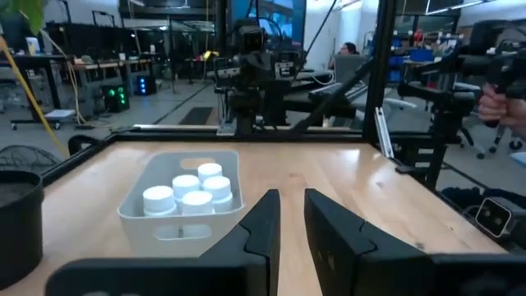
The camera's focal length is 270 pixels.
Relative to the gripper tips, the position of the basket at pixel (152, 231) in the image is lower.
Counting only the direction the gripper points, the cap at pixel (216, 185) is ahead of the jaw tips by 22.0 cm.
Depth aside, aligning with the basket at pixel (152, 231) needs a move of 13.0 cm to the left and 12.0 cm down.
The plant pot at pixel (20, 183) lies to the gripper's left.
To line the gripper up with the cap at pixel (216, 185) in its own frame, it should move 7.5 cm to the left and 10.8 cm down.
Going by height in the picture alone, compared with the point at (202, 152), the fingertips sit lower.
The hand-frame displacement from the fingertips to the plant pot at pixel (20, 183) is 31.0 cm to the left, 9.2 cm down and 19.2 cm forward.
